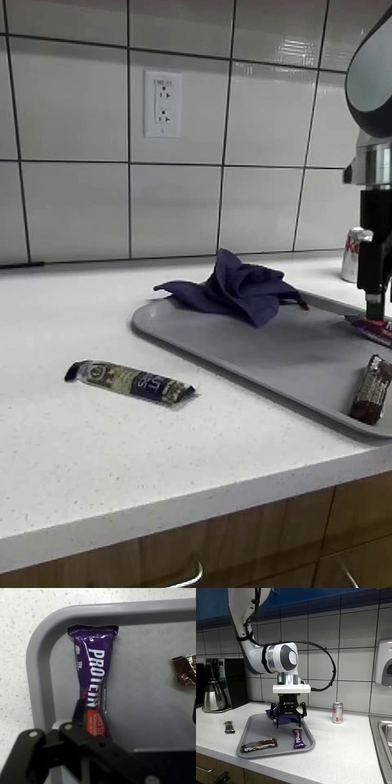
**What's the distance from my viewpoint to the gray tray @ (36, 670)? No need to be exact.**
202mm

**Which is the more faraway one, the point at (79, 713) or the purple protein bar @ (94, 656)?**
The purple protein bar @ (94, 656)

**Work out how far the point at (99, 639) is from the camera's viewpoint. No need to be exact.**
194mm

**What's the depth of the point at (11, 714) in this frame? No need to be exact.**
227mm

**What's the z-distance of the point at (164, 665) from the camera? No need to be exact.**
218mm

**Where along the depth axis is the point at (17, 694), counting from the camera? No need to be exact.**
223mm

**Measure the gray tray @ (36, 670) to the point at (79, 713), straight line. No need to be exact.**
91mm

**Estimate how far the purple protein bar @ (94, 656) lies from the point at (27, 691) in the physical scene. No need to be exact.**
88mm

